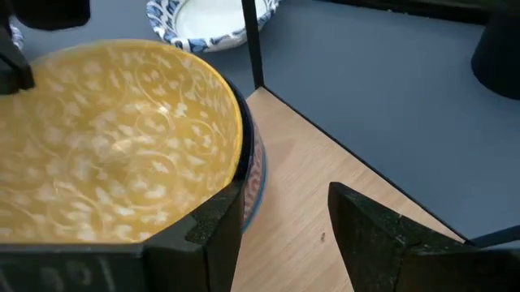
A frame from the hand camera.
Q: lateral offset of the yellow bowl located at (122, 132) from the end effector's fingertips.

left: 9.4 cm

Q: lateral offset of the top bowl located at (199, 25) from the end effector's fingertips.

left: 9.9 cm

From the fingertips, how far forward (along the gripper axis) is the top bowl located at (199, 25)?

30.2 cm

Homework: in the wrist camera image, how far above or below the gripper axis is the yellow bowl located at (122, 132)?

up: 0.9 cm

